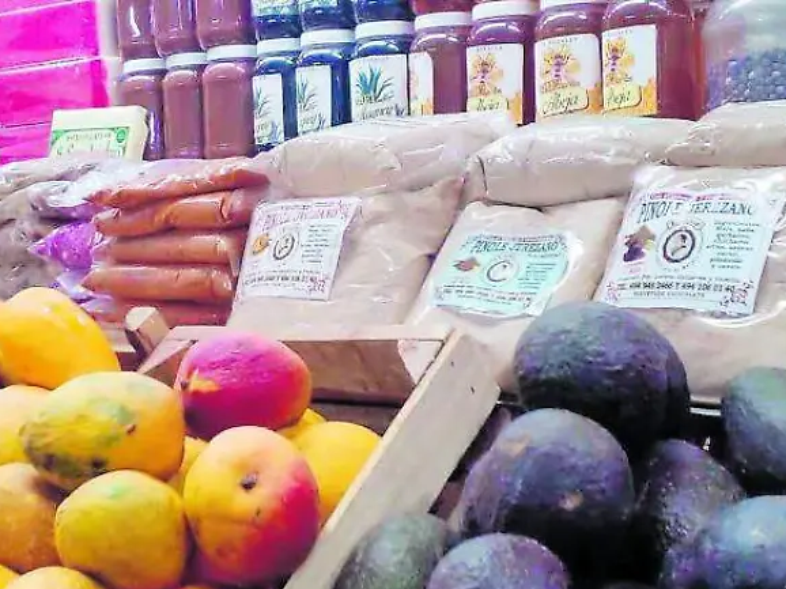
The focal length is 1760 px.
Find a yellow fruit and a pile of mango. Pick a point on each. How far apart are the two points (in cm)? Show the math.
Yellow fruit: pixel (106, 429), depth: about 99.9 cm
Pile of mango: pixel (10, 539), depth: about 101.9 cm
Offset across the image: about 8.6 cm
Depth offset = 101.9 - 99.9 = 2.0 cm
Total distance = sqrt(offset across the image^2 + depth offset^2) = sqrt(8.6^2 + 2.0^2) = 8.8 cm
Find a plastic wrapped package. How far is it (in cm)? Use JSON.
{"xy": [744, 265], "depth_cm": 109.3}
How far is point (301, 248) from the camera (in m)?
1.373
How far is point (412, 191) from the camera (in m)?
1.345
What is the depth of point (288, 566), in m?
0.977
